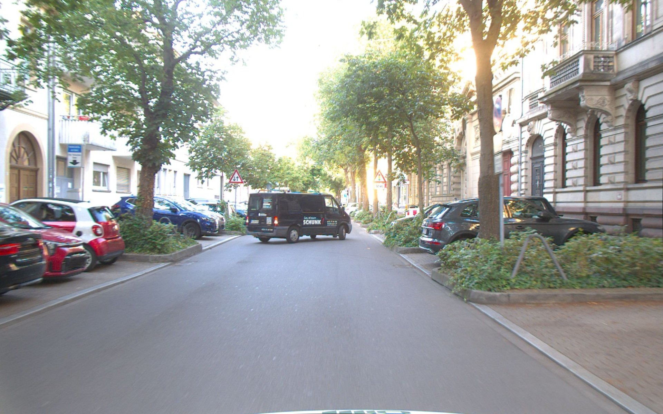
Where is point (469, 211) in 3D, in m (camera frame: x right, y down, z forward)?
(3.26, 0.19, 13.73)

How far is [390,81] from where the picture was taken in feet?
60.8

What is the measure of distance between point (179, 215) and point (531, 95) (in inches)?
613

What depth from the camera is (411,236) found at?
18638 millimetres

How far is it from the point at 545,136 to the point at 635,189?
6.78 m

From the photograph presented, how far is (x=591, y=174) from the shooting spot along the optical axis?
19.1 m

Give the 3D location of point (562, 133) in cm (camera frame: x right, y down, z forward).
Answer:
(871, -260, 2156)

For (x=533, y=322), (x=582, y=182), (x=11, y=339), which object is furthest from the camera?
(x=582, y=182)

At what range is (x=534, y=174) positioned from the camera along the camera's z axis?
2460cm

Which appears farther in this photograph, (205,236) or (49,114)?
(205,236)

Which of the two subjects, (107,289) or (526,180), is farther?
(526,180)

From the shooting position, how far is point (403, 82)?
20080 mm

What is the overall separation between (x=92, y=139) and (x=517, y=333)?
2062 cm

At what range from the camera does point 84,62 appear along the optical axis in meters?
14.2

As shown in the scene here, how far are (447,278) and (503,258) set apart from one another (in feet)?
5.31

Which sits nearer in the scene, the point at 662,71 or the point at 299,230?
the point at 662,71

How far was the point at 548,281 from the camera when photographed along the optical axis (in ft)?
30.1

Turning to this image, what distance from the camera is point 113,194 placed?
28.6 meters

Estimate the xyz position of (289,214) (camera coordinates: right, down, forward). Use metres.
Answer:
(-1.88, 0.39, 21.91)

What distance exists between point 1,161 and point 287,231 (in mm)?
10119

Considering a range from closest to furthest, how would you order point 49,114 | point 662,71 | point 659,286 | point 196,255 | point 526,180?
point 659,286 → point 662,71 → point 196,255 → point 49,114 → point 526,180

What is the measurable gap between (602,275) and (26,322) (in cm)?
900

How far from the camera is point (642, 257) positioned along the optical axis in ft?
30.8
